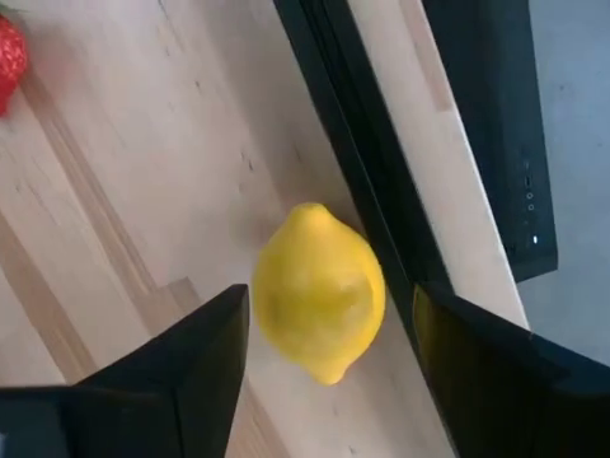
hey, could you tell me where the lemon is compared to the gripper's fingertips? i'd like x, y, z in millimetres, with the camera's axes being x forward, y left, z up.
(11, 3, 2)
